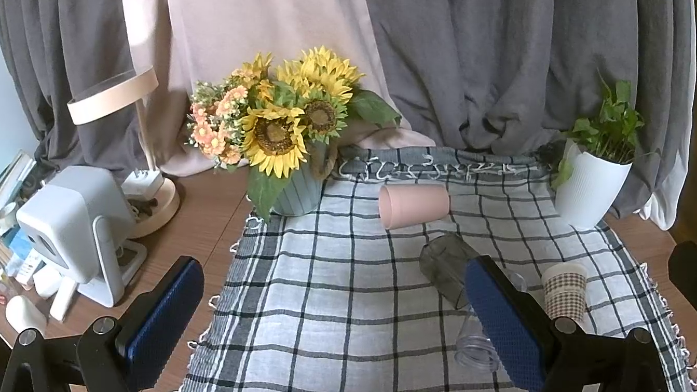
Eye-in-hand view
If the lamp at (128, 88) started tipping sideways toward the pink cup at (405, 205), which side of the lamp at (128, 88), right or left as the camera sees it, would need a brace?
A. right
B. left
A. right
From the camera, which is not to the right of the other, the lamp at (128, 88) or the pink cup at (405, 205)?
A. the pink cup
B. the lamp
B. the lamp
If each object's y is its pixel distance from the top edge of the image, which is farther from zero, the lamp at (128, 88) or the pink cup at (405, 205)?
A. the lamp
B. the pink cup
B. the pink cup
